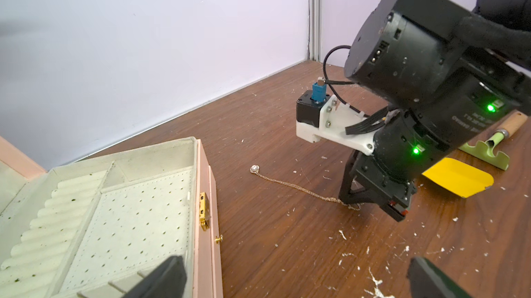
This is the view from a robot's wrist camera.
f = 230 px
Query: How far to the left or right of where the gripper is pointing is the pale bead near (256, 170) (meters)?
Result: 0.056 meters to the left, more or less.
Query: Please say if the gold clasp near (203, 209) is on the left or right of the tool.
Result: Should be left.
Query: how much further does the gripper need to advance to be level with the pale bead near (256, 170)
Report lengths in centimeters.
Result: Roughly 22.8 centimeters ahead of the tips.
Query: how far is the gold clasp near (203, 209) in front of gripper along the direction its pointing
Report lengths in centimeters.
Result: About 10.3 centimeters.
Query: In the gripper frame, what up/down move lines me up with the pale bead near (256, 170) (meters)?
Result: It's 0.134 meters down.
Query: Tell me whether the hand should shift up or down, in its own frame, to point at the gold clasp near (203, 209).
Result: It's down.
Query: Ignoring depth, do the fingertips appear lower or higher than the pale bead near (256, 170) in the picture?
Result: The fingertips are lower in the picture.
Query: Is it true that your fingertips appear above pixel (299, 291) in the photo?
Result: Yes.
